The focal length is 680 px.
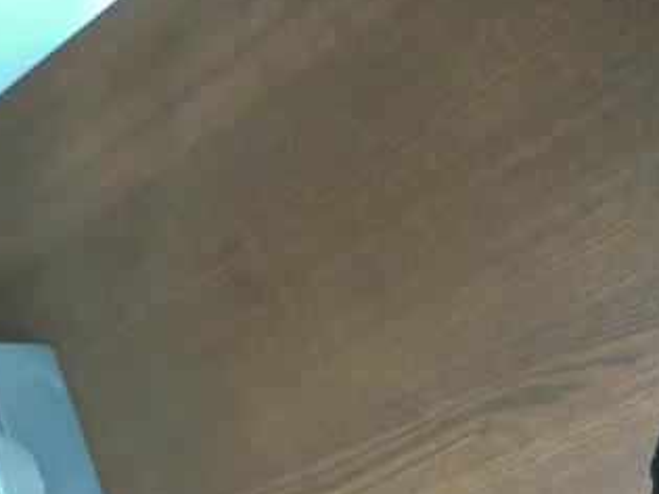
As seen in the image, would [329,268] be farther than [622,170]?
Yes

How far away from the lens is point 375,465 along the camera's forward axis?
441 mm

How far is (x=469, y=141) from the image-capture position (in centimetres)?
44.0

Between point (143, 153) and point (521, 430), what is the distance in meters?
0.33

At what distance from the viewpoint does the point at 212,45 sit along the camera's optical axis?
1.666 ft

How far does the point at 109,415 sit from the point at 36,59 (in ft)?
0.99

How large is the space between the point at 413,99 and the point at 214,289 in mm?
193

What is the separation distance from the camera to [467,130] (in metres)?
0.44

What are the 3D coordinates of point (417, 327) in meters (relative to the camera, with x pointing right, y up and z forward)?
(0.056, -0.051, 0.440)

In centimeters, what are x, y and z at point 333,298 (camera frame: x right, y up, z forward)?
(0.2, -3.4, 46.0)

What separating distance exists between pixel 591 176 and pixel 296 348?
0.714 feet

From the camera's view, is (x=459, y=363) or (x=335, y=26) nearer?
(x=459, y=363)

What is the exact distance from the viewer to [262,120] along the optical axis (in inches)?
19.23

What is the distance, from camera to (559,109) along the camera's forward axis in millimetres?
424

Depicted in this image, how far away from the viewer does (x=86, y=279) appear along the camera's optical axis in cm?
52.5

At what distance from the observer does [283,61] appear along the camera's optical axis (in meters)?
0.49

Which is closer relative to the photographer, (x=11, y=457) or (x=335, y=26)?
(x=11, y=457)

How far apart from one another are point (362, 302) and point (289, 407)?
0.09 metres

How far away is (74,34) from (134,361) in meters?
0.28

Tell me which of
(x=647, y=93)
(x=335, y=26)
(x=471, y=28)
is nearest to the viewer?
(x=647, y=93)

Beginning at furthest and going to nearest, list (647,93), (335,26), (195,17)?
1. (195,17)
2. (335,26)
3. (647,93)

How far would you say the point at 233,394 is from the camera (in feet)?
1.56

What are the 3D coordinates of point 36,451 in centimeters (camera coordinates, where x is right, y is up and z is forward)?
(-19.6, -13.6, 44.6)
